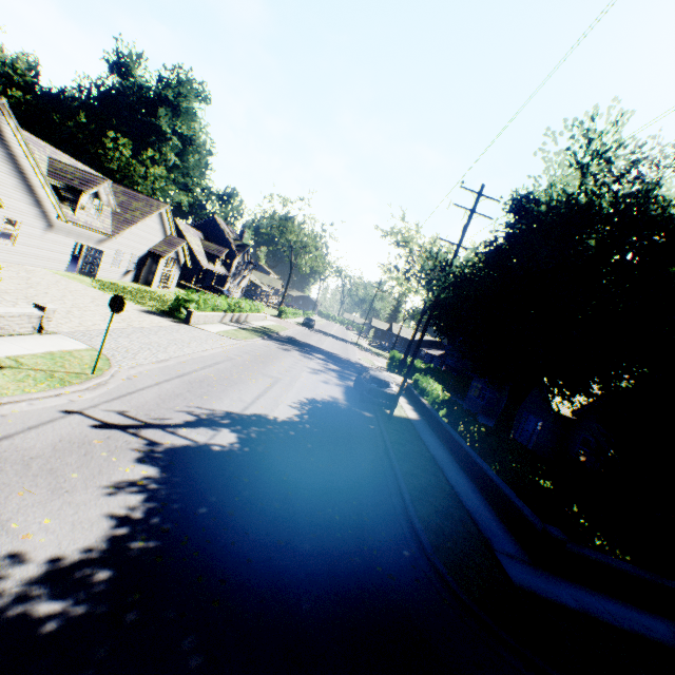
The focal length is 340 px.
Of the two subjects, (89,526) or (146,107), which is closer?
(89,526)

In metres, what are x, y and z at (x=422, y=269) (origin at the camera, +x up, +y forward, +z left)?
(3.10, 15.38, -3.87)

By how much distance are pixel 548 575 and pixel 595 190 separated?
12.2 meters

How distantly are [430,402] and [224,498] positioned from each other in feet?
57.2

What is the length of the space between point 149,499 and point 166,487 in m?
0.43

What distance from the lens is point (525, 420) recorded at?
25.5m

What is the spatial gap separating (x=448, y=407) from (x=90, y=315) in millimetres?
18255

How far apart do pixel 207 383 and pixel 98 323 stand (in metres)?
6.41

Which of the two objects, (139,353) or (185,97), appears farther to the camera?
(185,97)

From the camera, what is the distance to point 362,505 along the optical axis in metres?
8.14

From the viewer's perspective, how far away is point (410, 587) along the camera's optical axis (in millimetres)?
6000

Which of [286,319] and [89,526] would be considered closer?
[89,526]

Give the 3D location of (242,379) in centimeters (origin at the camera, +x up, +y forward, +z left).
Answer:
(-178, 1439, 407)

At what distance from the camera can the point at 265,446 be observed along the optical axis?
9203mm

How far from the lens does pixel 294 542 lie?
19.7 feet

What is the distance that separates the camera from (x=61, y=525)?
15.2ft

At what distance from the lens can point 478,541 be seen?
8336 mm

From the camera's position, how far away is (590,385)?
1330 cm

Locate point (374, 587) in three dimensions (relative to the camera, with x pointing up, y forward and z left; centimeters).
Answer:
(-422, 568, -63)

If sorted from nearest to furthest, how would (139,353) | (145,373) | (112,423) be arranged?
(112,423), (145,373), (139,353)

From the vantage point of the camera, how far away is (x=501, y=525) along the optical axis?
9734mm

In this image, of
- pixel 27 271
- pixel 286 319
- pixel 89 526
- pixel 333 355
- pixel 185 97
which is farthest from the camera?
pixel 185 97

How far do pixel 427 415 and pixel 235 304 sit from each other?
1946 centimetres
